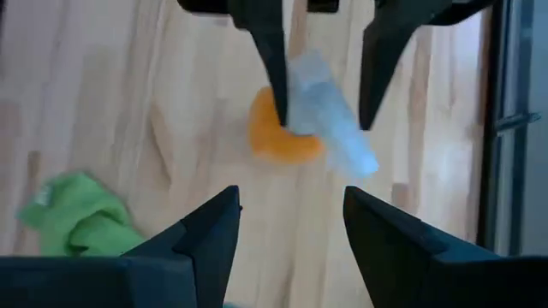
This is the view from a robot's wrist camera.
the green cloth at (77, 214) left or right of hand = Left
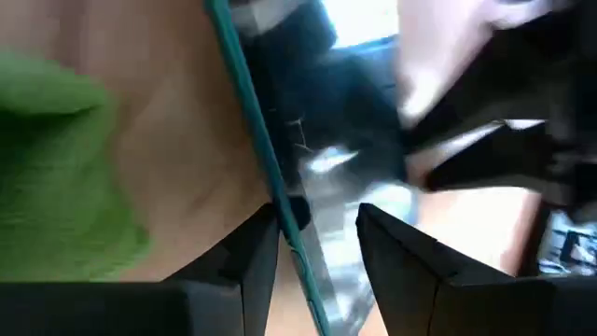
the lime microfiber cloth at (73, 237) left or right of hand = Left
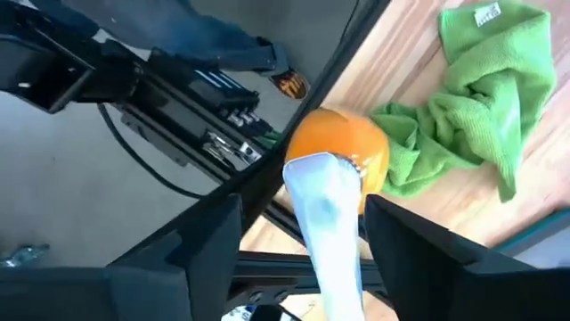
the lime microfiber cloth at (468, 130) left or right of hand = Right
